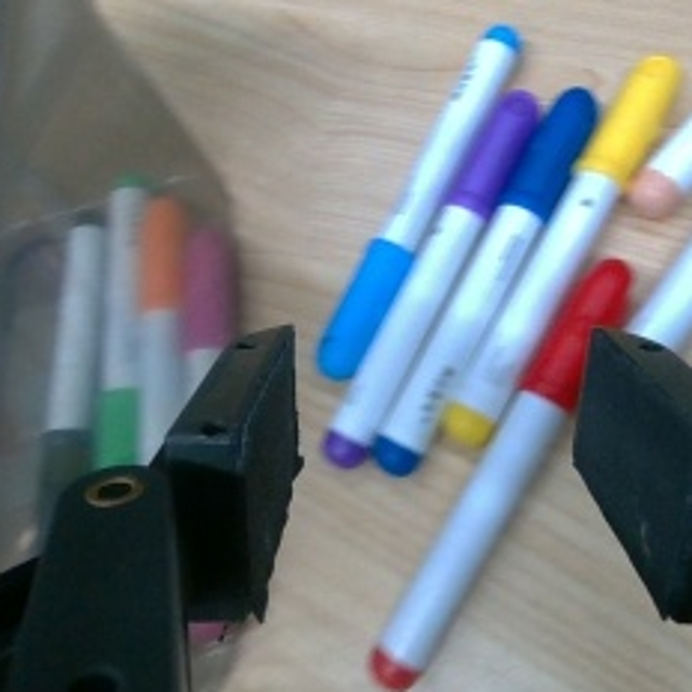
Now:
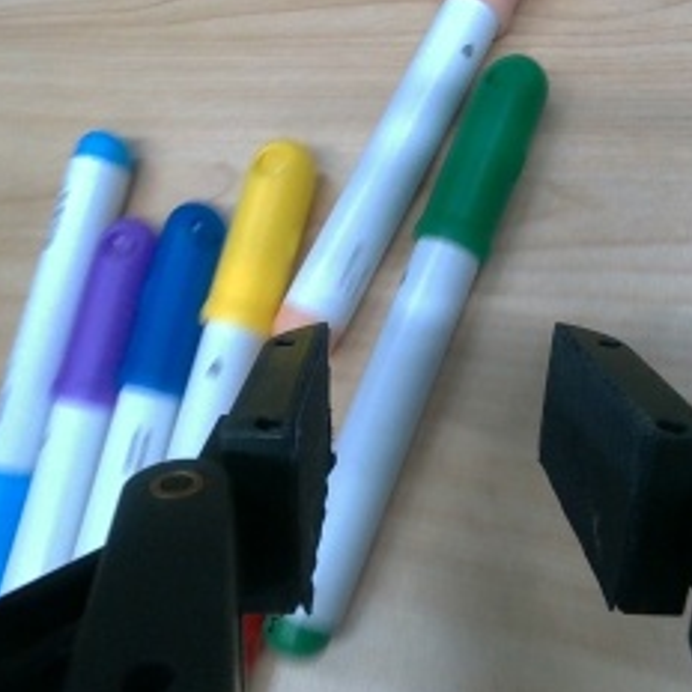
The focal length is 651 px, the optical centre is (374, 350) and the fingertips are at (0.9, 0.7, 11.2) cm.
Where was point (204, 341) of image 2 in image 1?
[573, 185]
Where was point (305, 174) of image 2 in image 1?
[676, 81]
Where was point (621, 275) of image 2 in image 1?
out of view
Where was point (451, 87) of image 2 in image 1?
out of view
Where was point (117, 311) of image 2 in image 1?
[506, 152]
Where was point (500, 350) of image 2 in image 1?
out of view
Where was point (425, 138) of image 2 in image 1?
out of view
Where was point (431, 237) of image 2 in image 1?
out of view
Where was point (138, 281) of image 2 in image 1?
[527, 134]
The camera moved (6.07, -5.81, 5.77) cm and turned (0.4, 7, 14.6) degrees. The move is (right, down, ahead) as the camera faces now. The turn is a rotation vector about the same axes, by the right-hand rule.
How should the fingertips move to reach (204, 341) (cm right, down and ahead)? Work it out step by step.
Match in image 1: (573, 185)
Lens distortion: small
Corrected for the turn = (573, 185) rotated by (-0.4, -7, -14.6) degrees = (444, 160)
Disparity in x = 444 - 204 = 240 px
Pixels from centre = 444 - 374 = 70 px
Depth = (focal length * move right - pixels from centre * move ahead) / disparity = (651 * 6.07 - 70 * 5.77) / 240 = (3951.57 - 403.9) / 240 = 3547.67 / 240 = 14.8 cm
Right of the camera = (x - centre x) * depth / focal length = (204 - 374) * 14.8 / 651 = -3.9 cm
Down from the camera = (y - centre y) * depth / focal length = (341 - 350) * 14.8 / 651 = -0.2 cm
From the fingertips = (right, down, depth) - fingertips = (-3.9, -0.2, 14.8) - (0.9, 0.7, 11.2) = (-4.8, -0.9, 3.6) cm
Between the fingers? no
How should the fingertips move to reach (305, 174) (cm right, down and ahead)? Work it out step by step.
Match in image 1: (676, 81)
Lens distortion: small
Corrected for the turn = (676, 81) rotated by (-0.4, -7, -14.6) degrees = (512, 42)
Disparity in x = 512 - 305 = 207 px
Pixels from centre = 512 - 374 = 138 px
Depth = (focal length * move right - pixels from centre * move ahead) / disparity = (651 * 6.07 - 138 * 5.77) / 207 = (3951.57 - 796.26) / 207 = 3155.31 / 207 = 15.2 cm
Right of the camera = (x - centre x) * depth / focal length = (305 - 374) * 15.2 / 651 = -1.6 cm
Down from the camera = (y - centre y) * depth / focal length = (174 - 350) * 15.2 / 651 = -4.1 cm
From the fingertips = (right, down, depth) - fingertips = (-1.6, -4.1, 15.2) - (0.9, 0.7, 11.2) = (-2.5, -4.8, 4.0) cm
Between the fingers? no
